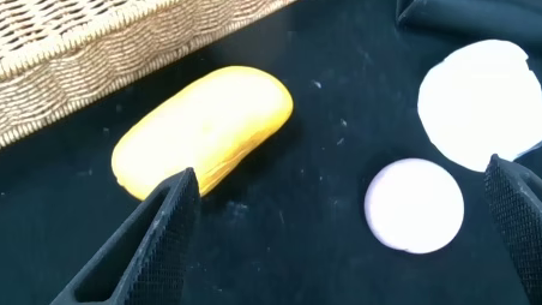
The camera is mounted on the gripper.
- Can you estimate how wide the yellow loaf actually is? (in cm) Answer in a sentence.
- That'd be about 5.6 cm.
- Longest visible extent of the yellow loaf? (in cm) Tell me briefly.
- around 11.1 cm
